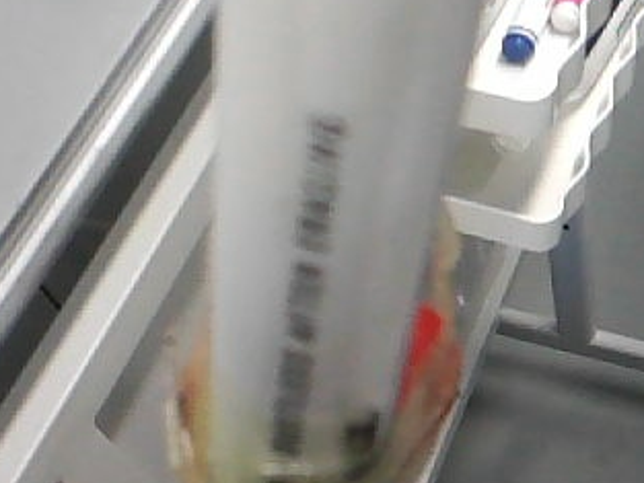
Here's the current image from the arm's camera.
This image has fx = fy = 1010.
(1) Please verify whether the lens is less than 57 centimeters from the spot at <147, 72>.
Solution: Yep.
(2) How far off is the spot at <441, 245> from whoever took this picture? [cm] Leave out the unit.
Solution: 8.5
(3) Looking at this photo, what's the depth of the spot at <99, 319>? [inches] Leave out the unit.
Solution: 12.4
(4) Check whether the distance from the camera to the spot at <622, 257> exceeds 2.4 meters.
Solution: Nope.
